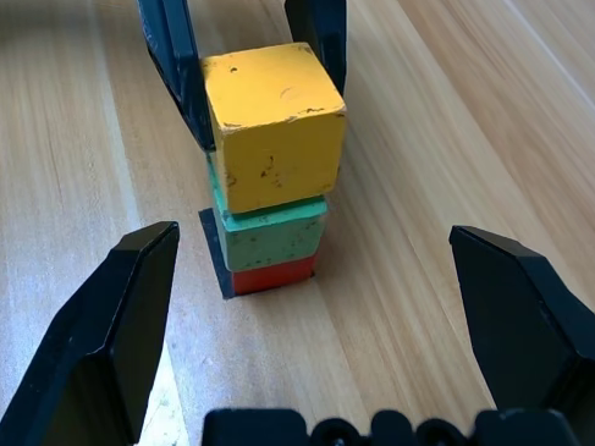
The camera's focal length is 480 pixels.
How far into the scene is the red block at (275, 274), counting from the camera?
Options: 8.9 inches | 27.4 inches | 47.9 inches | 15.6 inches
8.9 inches
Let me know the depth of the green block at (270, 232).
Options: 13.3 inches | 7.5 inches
7.5 inches
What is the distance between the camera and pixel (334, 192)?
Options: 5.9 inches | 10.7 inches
10.7 inches
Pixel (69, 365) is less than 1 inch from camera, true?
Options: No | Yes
No
